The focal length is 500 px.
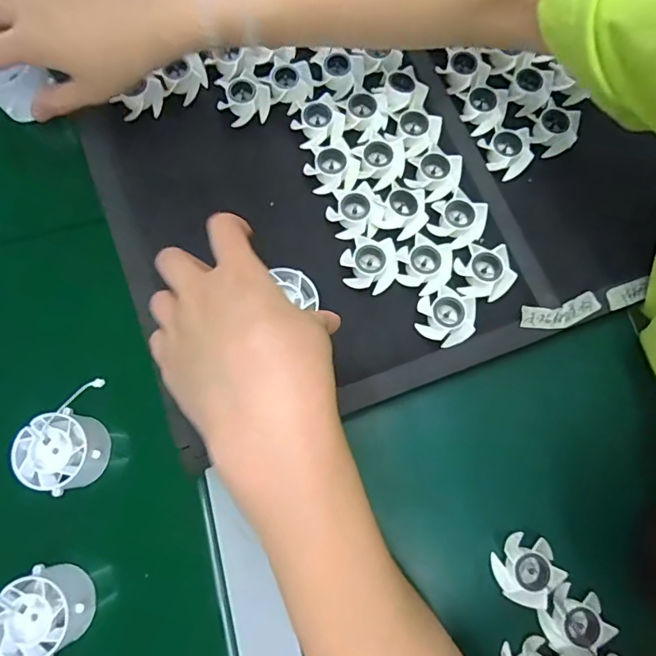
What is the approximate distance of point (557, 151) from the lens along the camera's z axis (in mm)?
397

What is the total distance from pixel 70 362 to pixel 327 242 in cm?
23.4

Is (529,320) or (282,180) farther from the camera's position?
(282,180)

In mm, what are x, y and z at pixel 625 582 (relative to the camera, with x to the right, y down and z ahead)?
(204, 175, 341)

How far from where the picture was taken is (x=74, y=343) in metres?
0.418

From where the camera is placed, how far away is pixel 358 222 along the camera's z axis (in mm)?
376

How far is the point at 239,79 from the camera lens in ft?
1.317

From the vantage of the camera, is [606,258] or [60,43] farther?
[606,258]

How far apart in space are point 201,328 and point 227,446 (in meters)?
0.053

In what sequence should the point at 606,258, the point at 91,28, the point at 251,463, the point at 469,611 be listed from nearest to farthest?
the point at 251,463 < the point at 91,28 < the point at 469,611 < the point at 606,258

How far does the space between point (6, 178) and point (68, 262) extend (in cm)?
8.5

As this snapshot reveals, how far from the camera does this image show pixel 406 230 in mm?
378

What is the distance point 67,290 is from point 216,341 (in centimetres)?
27.2

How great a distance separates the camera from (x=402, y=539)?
0.361 metres

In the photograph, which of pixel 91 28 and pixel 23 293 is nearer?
pixel 91 28

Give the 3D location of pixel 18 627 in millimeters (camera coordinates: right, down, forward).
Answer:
(-190, 184, 310)

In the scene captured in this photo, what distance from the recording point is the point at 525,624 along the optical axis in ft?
1.080

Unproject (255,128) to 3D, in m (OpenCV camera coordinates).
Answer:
(-0.059, -0.164, 0.411)

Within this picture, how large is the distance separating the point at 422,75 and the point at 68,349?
1.208 ft

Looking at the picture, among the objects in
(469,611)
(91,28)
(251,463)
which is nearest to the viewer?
(251,463)

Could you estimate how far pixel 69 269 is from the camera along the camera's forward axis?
41.3cm

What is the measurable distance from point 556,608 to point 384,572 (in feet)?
0.558

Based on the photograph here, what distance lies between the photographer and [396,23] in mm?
320
